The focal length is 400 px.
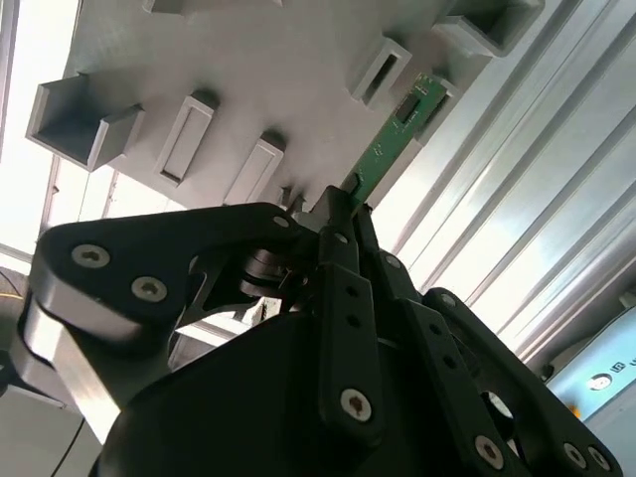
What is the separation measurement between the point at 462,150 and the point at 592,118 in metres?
0.080

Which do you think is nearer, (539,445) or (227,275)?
(539,445)

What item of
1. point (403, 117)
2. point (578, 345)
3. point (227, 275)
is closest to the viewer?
point (227, 275)

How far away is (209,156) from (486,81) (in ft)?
0.577

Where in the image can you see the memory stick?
[395,136]

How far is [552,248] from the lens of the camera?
28.8 centimetres

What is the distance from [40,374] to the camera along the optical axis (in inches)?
3.18

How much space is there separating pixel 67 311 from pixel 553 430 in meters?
0.102

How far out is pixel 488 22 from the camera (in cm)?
20.5

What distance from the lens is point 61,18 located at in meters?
0.222

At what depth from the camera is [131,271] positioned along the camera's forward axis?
0.248ft

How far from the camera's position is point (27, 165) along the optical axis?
10.48 inches

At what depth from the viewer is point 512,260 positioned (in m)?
0.294

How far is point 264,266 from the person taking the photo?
0.113 meters

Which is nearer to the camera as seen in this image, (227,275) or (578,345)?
(227,275)

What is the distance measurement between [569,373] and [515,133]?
0.191m

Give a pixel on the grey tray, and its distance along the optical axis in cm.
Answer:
[248,71], 22.7 cm

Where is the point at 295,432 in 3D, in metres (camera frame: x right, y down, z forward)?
(-0.003, 0.032, 0.064)

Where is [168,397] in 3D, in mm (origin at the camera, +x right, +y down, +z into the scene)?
(-23, 25, 60)
